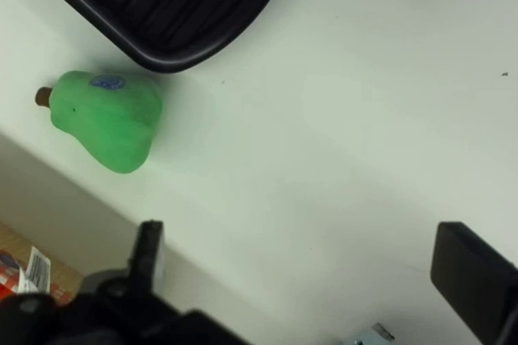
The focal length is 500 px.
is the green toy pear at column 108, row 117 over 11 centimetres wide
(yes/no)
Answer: no
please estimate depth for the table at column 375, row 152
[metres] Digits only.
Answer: 0.376
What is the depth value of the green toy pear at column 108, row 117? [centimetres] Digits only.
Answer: 32.9
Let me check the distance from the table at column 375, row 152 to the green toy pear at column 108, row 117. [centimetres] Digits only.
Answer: 19.9
